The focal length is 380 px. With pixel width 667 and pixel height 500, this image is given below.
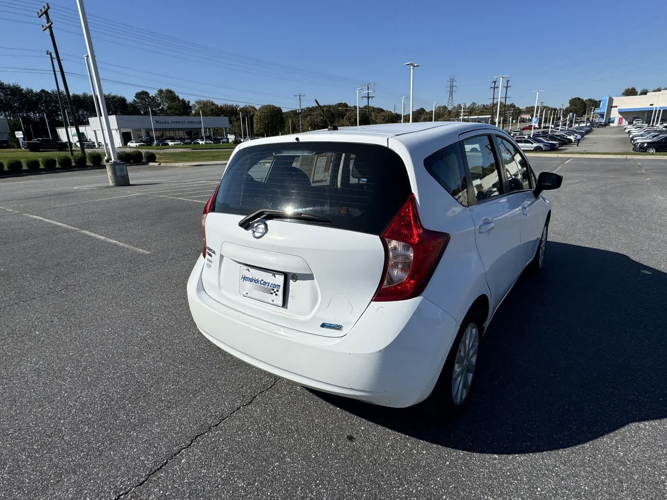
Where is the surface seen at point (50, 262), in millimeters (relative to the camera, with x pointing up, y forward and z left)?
(-178, 5375, 3955)

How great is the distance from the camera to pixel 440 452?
214 cm

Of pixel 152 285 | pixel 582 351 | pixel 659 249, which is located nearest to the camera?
pixel 582 351

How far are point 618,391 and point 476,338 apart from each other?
3.50 feet

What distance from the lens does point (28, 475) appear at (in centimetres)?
199

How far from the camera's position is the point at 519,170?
369 cm

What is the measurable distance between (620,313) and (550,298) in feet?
1.96

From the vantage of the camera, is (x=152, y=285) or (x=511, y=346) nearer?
(x=511, y=346)

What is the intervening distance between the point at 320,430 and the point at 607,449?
5.25ft

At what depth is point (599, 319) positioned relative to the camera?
3.58m

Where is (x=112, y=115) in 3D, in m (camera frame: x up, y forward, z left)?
(27.50, 78.62, 45.15)

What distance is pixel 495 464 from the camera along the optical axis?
2.04m

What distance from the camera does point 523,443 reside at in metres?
2.17

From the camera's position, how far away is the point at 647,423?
2299 millimetres

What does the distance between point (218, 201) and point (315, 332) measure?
48.3 inches

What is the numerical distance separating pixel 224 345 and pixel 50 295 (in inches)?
121

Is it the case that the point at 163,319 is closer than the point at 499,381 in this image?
No

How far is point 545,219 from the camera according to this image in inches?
176

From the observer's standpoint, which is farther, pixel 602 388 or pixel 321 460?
pixel 602 388

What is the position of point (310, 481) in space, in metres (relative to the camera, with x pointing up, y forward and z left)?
(-1.18, 1.97, 0.12)

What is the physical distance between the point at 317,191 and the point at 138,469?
5.83 ft

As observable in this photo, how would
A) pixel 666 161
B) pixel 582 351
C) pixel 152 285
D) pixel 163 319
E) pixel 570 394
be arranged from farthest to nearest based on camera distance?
pixel 666 161 > pixel 152 285 > pixel 163 319 > pixel 582 351 > pixel 570 394

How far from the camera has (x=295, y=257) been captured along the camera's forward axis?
2078 millimetres
